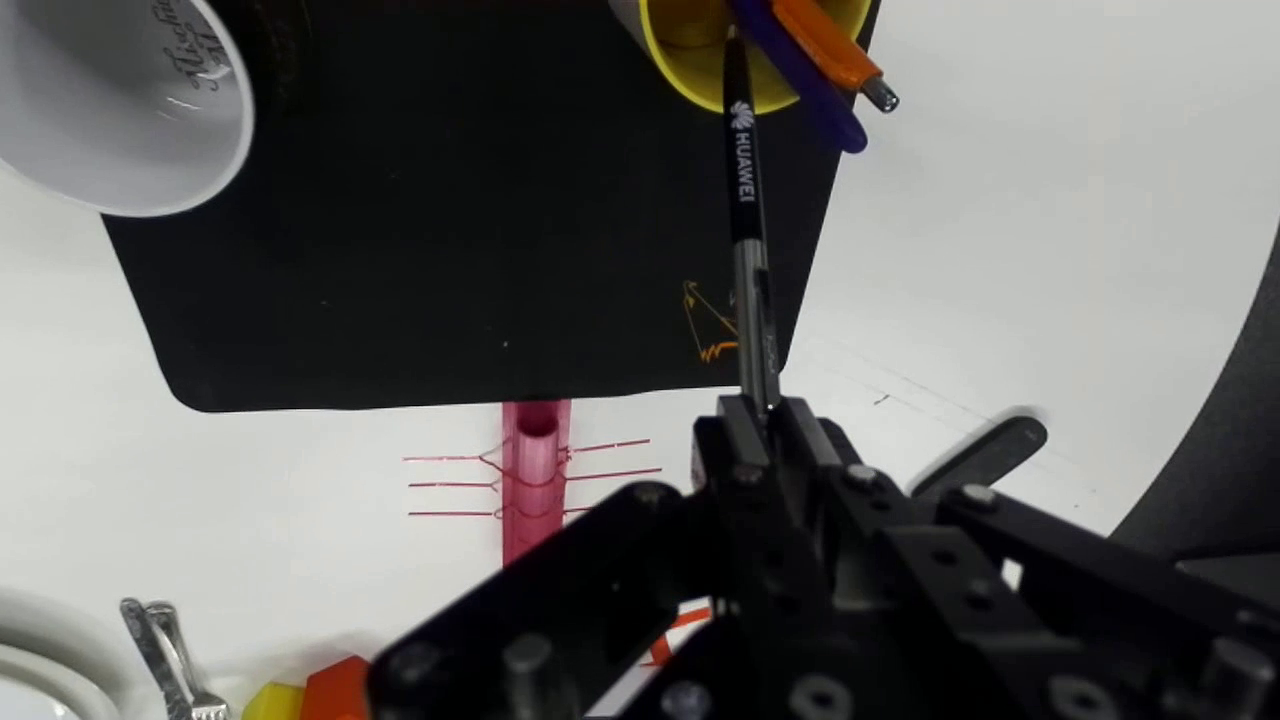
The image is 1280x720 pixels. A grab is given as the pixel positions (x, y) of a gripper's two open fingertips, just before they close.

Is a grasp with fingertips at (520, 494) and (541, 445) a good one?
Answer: No

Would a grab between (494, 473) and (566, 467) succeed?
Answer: Yes

